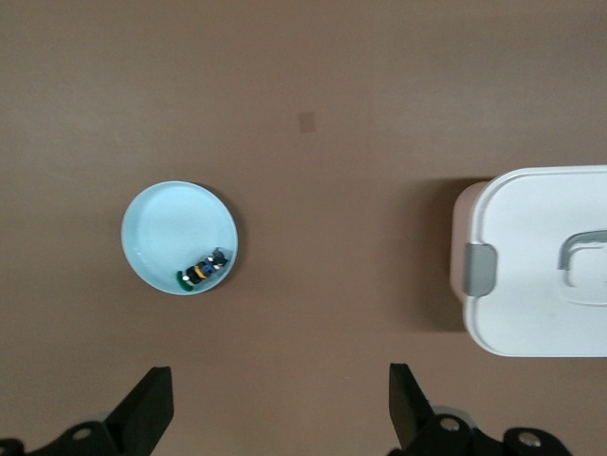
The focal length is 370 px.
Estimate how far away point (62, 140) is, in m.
0.578
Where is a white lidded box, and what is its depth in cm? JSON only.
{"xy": [531, 295], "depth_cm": 44.3}
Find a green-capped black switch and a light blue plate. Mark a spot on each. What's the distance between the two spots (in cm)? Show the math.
Green-capped black switch: at (201, 271), depth ≈ 57.2 cm
Light blue plate: at (169, 229), depth ≈ 59.6 cm
Difference in the image plane ≈ 8.8 cm
Depth difference = 59.6 - 57.2 = 2.4 cm
Total distance = √(difference in the image plane² + depth difference²) = √(8.8² + 2.4²) = 9.1 cm
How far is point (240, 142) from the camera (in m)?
0.571
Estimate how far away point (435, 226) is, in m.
0.587
